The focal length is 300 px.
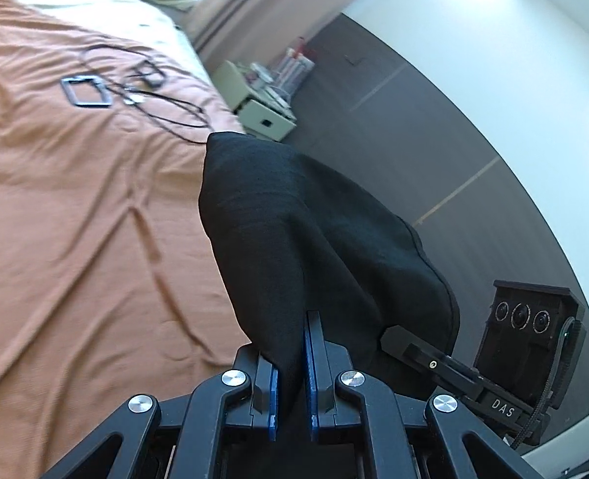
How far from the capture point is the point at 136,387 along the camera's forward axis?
9.33 inches

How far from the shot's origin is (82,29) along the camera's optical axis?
461 millimetres

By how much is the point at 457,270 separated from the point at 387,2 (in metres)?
1.610

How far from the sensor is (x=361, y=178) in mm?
1462

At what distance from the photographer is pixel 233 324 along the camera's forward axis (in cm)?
38.9

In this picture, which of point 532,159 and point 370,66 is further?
point 370,66

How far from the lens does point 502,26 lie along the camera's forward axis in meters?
1.030

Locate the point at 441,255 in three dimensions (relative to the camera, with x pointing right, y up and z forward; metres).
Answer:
(0.676, -0.074, 1.262)

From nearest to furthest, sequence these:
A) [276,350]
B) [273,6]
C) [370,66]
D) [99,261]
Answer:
[276,350], [99,261], [273,6], [370,66]

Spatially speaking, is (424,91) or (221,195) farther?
(424,91)

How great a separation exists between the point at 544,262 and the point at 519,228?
0.673ft

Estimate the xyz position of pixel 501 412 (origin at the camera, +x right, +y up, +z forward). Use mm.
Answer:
(98, -81, 99)

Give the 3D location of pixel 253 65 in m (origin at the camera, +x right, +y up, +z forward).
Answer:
(-0.201, 0.868, 1.310)

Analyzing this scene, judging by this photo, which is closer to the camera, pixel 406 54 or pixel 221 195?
pixel 221 195

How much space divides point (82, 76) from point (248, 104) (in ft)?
3.374

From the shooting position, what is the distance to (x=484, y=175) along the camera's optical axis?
1158mm

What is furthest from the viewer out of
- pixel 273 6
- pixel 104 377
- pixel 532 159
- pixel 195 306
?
pixel 273 6

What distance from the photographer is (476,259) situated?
1.175m

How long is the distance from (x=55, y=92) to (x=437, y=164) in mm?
1426

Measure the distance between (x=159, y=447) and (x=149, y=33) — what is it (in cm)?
108.7

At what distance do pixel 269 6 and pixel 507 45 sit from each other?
50.72 inches

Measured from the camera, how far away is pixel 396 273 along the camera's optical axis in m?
0.143

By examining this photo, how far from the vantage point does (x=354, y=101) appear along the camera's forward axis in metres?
1.481
